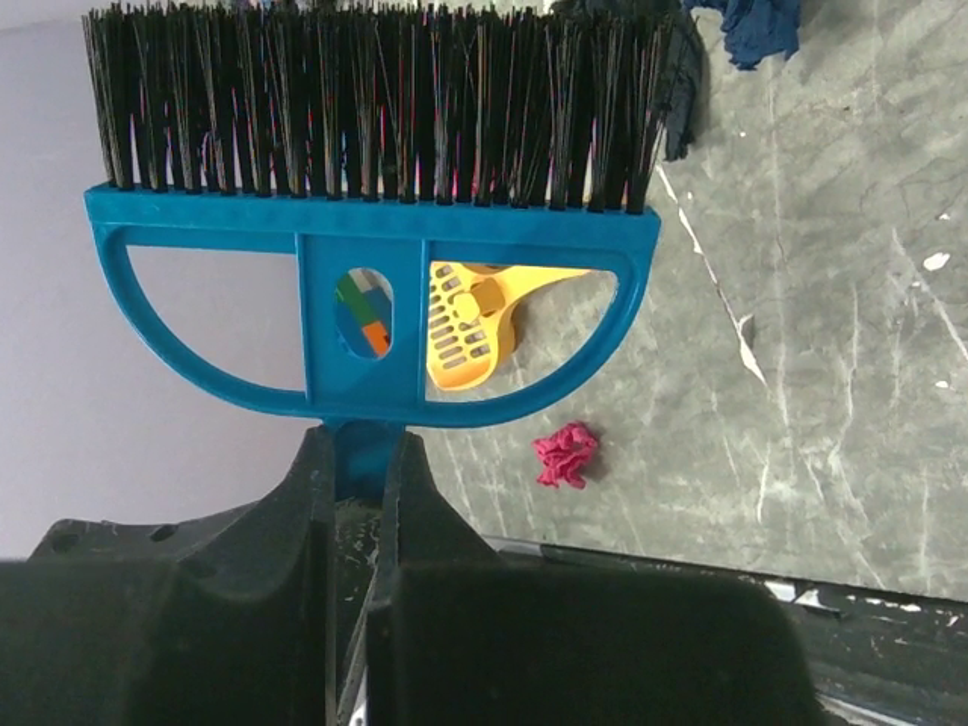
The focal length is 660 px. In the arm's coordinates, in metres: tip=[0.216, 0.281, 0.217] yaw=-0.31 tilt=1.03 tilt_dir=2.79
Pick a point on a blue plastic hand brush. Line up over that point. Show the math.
Blue plastic hand brush: at (378, 139)
Going straight down, the gripper lands at: (901, 184)
Error right in the picture ~ -0.015 m
Error up in the picture ~ 0.064 m
Picture right, in the arm's axes = (cos(yaw), sin(yaw)) = (cos(-0.31), sin(-0.31)) = (0.952, -0.305)
Picture up, in the arm's axes = (-sin(yaw), cos(yaw)) = (0.305, 0.952)
Move = error right * picture right + error up * picture up = -0.015 * (0.952, -0.305) + 0.064 * (0.305, 0.952) = (0.005, 0.066) m
Goal = tip + move = (0.216, 0.281) + (0.005, 0.066) = (0.221, 0.347) m
Distance to move = sqrt(0.005**2 + 0.066**2) = 0.066 m
Lined up already (within 0.02 m)? 0.066 >= 0.02, so no
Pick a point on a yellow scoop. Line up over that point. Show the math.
Yellow scoop: at (477, 291)
Going straight down, the gripper lands at: (901, 184)
Error right in the picture ~ -0.154 m
Error up in the picture ~ -0.144 m
Picture right, in the arm's axes = (cos(yaw), sin(yaw)) = (cos(-0.31), sin(-0.31)) = (0.952, -0.305)
Picture up, in the arm's axes = (-sin(yaw), cos(yaw)) = (0.305, 0.952)
Move = error right * picture right + error up * picture up = -0.154 * (0.952, -0.305) + (-0.144) * (0.305, 0.952) = (-0.191, -0.090) m
Goal = tip + move = (0.216, 0.281) + (-0.191, -0.090) = (0.025, 0.191) m
Distance to move = sqrt((-0.191)**2 + (-0.090)**2) = 0.211 m
Lined up already (within 0.02 m)? 0.211 >= 0.02, so no
